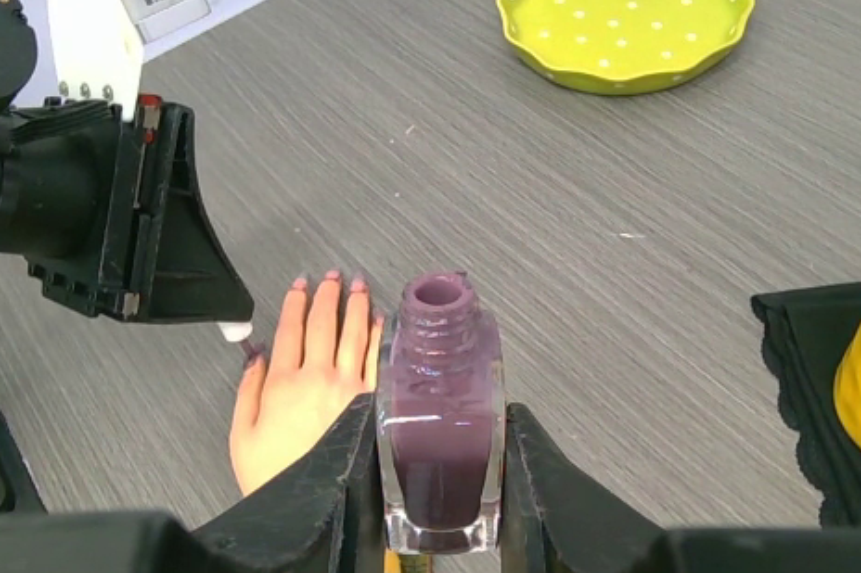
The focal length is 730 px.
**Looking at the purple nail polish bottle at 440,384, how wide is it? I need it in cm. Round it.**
about 2 cm

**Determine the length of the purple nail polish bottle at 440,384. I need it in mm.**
about 48 mm

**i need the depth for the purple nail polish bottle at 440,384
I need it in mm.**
about 113 mm

